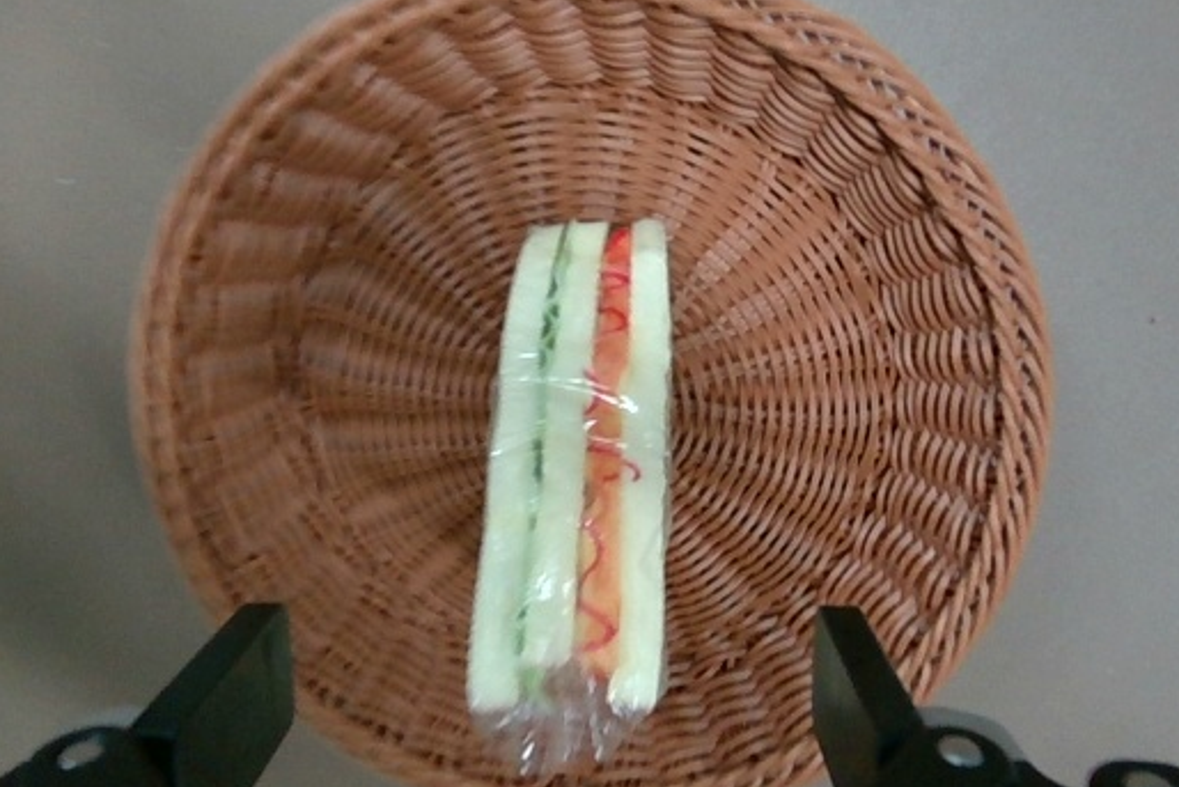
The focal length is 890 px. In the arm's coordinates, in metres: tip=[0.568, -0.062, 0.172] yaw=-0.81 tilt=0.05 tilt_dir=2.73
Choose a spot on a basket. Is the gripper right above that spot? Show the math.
Basket: pixel (861, 400)
Going straight down, the gripper lands at: (594, 466)
Error right in the image ~ 0.091 m
Error up in the image ~ -0.002 m
Image right, in the arm's axes = (cos(yaw), sin(yaw)) = (cos(-0.81), sin(-0.81)) = (0.689, -0.724)
Image up, in the arm's axes = (-sin(yaw), cos(yaw)) = (0.724, 0.689)
Move = error right * image right + error up * image up = 0.091 * (0.689, -0.724) + (-0.002) * (0.724, 0.689) = (0.061, -0.067) m
Target = tip + move = (0.568, -0.062) + (0.061, -0.067) = (0.629, -0.129) m
Distance to move = sqrt(0.061**2 + (-0.067)**2) = 0.091 m
Lined up (within 0.02 m)? 0.091 >= 0.02, so no
